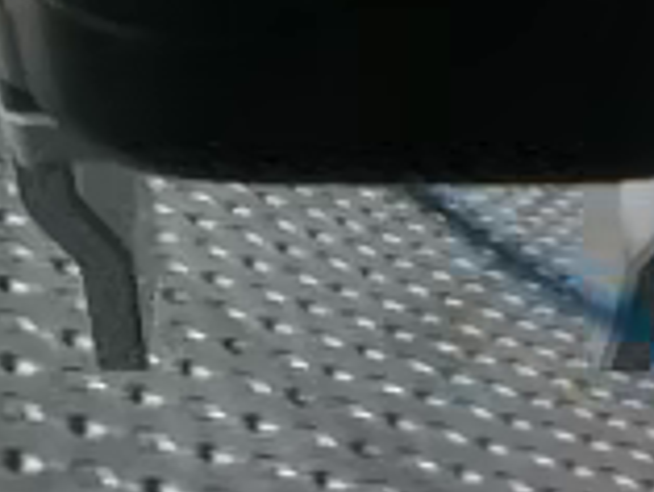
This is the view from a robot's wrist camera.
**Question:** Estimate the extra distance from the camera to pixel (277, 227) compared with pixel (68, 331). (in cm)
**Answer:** 9.3 centimetres.

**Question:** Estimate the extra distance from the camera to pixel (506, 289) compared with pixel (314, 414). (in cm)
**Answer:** 12.0 centimetres.

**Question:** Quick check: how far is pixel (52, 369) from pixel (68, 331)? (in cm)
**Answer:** 1.6 centimetres.

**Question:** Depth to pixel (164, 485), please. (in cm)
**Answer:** 24.5 centimetres.

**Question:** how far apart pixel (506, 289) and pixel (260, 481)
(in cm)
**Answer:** 17.1 centimetres.

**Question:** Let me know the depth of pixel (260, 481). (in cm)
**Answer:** 26.1 centimetres.

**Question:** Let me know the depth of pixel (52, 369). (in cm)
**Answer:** 25.8 centimetres.

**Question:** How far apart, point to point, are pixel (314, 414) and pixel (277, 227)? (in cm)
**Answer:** 8.6 centimetres.

